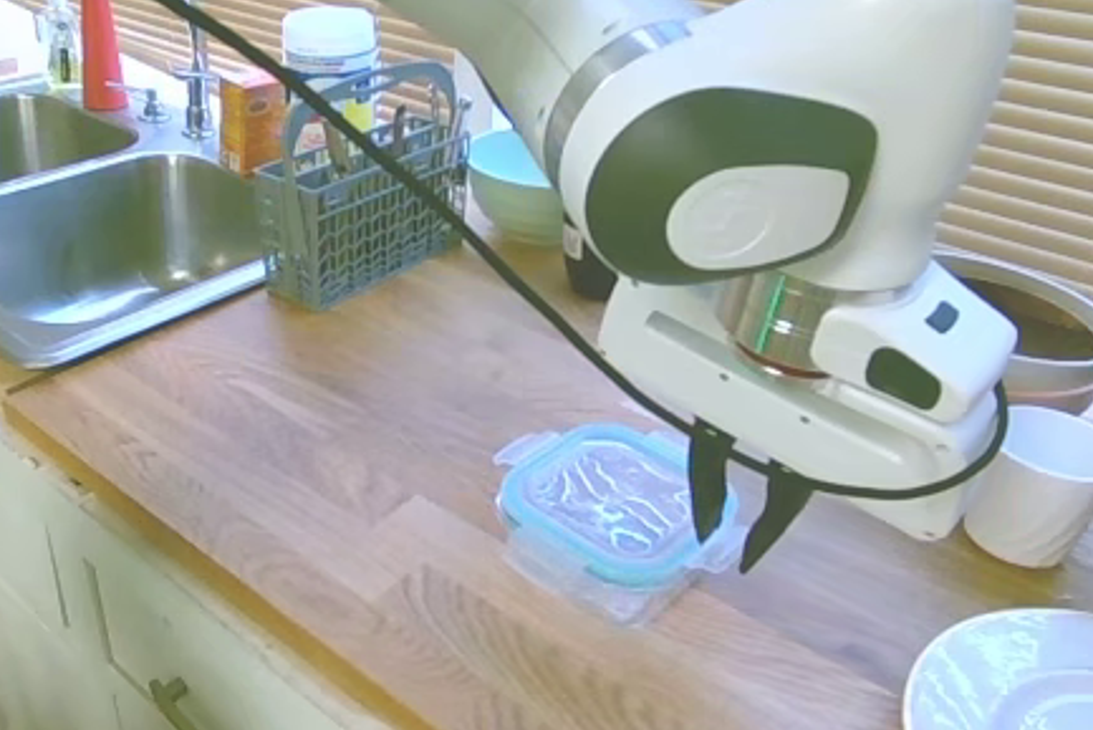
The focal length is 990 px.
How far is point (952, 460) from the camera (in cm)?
42.7
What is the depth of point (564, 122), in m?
0.384
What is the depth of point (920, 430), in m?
0.438
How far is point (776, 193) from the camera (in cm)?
35.6
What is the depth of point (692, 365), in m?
0.518
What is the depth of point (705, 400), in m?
0.522
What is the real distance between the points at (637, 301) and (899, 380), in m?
0.142
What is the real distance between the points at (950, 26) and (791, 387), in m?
0.190
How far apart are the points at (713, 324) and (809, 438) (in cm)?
7.1
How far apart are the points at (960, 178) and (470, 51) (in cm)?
20.7
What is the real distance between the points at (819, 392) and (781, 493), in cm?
7.6
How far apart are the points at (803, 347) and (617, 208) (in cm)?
13.4
